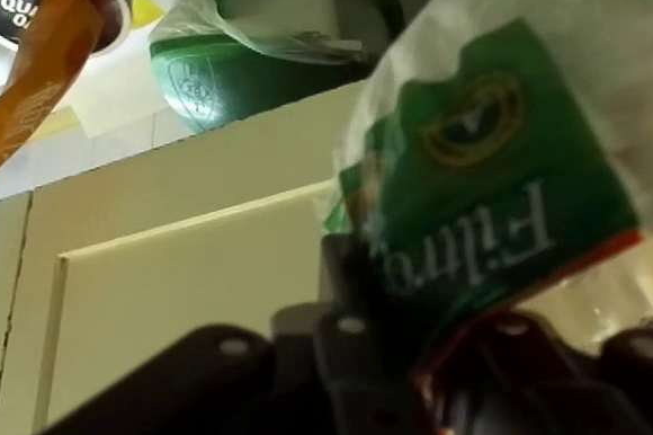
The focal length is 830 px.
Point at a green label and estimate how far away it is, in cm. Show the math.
Pixel: (485, 198)
Opposite edges: (366, 238), (584, 119)
Span in the image = √((584 - 366)² + (238 - 119)²) = 248 px
Real span ≈ 4.1 cm
Distance from the camera = focal length · real span / span in the image = 830 · 4.1 / 248 = 13.7 cm
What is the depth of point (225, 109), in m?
0.778
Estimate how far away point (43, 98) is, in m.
0.611
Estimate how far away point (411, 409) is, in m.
0.099
